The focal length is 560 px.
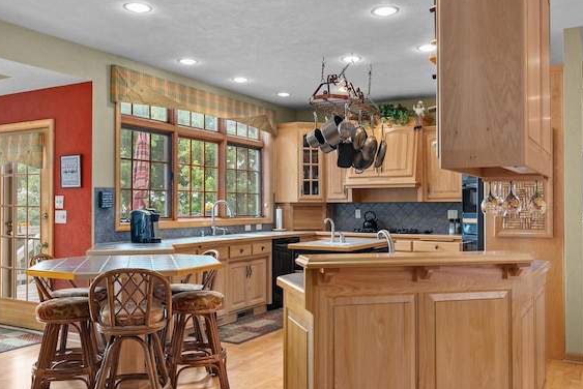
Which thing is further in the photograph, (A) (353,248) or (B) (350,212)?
(B) (350,212)

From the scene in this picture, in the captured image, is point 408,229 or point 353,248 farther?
point 408,229

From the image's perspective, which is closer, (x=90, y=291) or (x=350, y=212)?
(x=90, y=291)

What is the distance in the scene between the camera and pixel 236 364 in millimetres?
4182

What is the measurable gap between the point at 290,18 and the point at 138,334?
7.92 feet

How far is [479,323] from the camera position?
260 centimetres

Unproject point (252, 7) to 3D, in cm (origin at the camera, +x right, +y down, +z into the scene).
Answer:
(-27, -128, 384)

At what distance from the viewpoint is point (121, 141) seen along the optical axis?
530 centimetres

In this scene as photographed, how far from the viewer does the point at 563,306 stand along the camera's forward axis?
4358 millimetres

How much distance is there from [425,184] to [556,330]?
2702mm

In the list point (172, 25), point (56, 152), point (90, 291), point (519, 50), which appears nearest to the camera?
point (519, 50)

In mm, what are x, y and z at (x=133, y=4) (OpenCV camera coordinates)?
(-1058, -1269, 3742)

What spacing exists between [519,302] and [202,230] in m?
3.97

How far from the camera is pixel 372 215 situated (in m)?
7.37

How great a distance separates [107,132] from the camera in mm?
4932

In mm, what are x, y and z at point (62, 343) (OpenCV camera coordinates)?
(-1538, 1006, 3744)

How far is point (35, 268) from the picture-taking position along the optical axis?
3291mm

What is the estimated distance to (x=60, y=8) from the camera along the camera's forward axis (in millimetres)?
3821

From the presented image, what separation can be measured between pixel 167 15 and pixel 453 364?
2.96 meters

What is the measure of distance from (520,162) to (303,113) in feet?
19.2

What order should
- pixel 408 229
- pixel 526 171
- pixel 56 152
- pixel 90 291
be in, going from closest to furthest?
pixel 526 171
pixel 90 291
pixel 56 152
pixel 408 229

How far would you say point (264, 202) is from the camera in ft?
23.7

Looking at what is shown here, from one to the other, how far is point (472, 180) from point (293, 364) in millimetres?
3529
